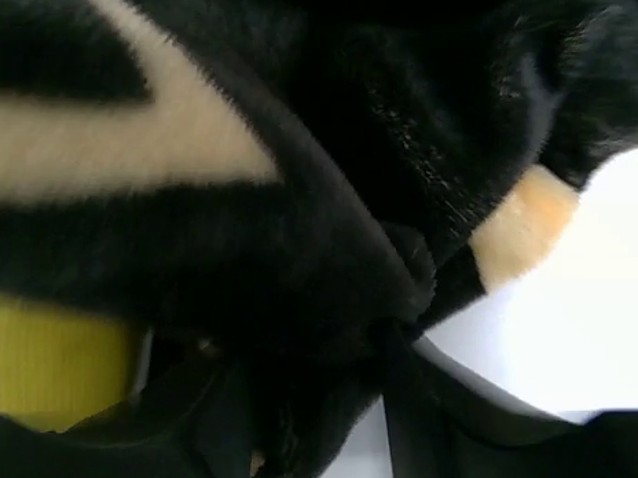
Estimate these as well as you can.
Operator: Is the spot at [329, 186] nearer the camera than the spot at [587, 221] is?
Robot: Yep
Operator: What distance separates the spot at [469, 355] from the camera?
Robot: 179 millimeters
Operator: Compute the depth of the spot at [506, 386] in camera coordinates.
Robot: 179 millimeters
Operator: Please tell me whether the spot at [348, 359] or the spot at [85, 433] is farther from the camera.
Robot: The spot at [348, 359]
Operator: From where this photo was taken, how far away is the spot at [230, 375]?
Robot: 99 millimeters
